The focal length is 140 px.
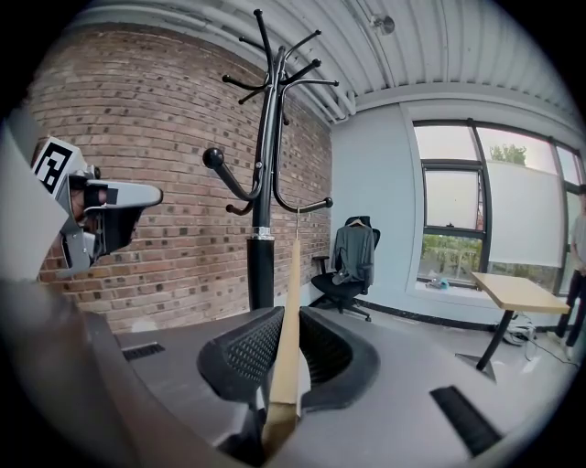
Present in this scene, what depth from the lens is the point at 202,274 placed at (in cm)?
74.2

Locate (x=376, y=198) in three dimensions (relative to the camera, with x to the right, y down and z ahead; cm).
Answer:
(100.6, -45.2, 148.9)

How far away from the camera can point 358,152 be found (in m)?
1.572

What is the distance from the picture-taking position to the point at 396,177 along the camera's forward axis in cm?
132.6

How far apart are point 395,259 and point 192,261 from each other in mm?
1898

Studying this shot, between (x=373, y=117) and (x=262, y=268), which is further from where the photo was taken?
(x=373, y=117)

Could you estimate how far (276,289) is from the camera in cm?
123.4

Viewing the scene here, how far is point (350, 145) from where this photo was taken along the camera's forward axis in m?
1.630

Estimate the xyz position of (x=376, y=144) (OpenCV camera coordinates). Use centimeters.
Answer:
(106.4, -116.9, 141.4)

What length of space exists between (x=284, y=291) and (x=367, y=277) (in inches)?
33.64

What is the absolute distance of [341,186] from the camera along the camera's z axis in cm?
176.0

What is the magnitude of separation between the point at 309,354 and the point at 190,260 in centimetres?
85.5

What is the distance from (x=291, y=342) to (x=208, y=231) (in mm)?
851

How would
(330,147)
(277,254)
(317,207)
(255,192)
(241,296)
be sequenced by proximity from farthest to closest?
(330,147)
(277,254)
(241,296)
(317,207)
(255,192)

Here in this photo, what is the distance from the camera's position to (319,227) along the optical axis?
169.3 cm

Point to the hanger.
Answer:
[291, 303]

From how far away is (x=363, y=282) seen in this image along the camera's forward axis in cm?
131.1

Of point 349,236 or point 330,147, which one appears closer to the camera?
point 349,236
